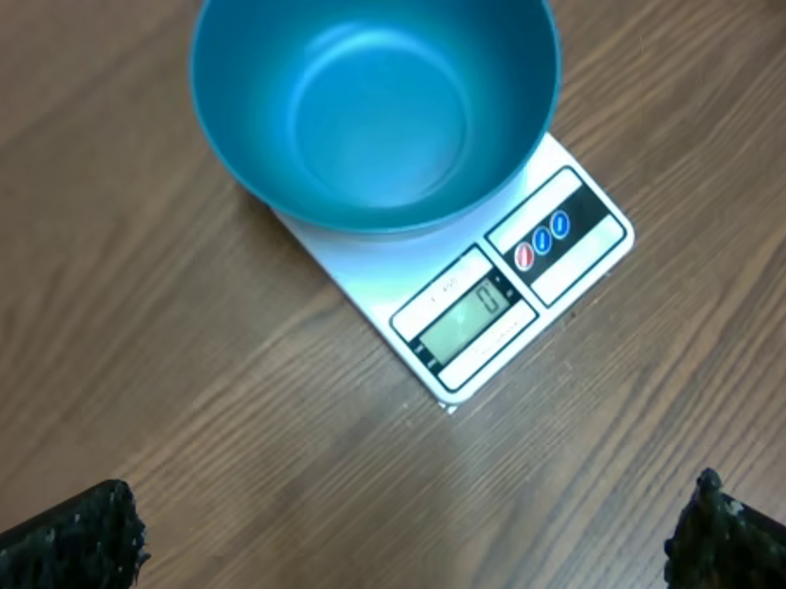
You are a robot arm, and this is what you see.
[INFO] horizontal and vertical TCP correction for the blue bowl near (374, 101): 2.4 cm to the left / 4.0 cm up.
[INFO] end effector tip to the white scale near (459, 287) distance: 22.9 cm.
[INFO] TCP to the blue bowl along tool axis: 26.5 cm.
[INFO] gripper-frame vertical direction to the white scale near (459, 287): Down.
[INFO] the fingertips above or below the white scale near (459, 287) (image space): Below.
